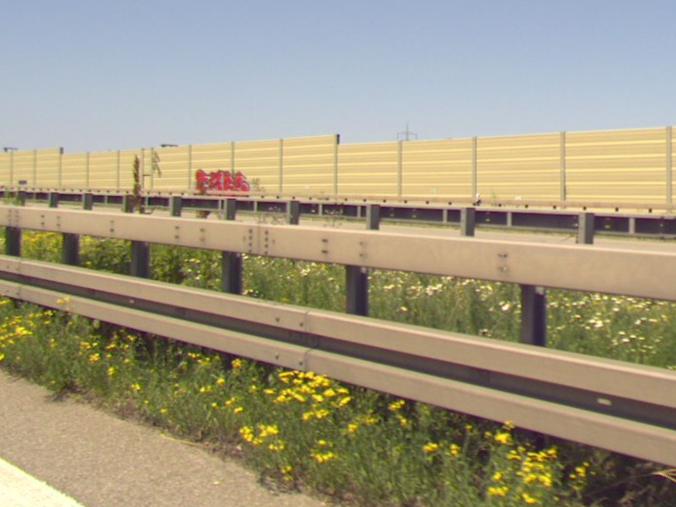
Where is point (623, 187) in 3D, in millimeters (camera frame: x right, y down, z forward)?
(10598, -2330, 31781)

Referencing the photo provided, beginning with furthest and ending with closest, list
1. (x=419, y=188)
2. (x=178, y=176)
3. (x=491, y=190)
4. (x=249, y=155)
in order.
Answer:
1. (x=178, y=176)
2. (x=249, y=155)
3. (x=419, y=188)
4. (x=491, y=190)

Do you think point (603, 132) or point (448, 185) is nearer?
point (603, 132)

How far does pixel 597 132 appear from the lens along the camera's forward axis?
3253 centimetres

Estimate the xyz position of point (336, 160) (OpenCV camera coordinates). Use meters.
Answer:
(-0.01, -4.65, 45.89)

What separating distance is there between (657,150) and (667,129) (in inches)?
33.6

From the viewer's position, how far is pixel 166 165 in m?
60.1

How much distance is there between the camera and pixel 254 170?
5205cm

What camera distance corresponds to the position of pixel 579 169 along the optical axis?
33.3 m

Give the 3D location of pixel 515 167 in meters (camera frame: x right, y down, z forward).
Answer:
(7.32, -3.46, 36.02)

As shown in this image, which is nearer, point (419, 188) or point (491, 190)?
point (491, 190)

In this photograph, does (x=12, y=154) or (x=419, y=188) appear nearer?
(x=419, y=188)

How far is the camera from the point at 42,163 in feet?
251

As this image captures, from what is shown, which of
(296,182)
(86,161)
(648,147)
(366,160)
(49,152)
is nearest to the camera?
(648,147)

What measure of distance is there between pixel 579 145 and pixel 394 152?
36.5 feet

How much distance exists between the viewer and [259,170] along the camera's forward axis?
51.6 m

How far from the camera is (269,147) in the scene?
5070 cm

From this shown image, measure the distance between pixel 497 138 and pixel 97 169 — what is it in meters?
39.4

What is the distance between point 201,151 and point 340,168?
46.0 feet

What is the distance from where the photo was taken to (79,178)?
70970 millimetres

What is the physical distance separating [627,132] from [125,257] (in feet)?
85.0

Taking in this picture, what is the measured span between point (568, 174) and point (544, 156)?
1461 millimetres

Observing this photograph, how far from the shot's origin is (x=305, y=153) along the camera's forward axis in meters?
48.0
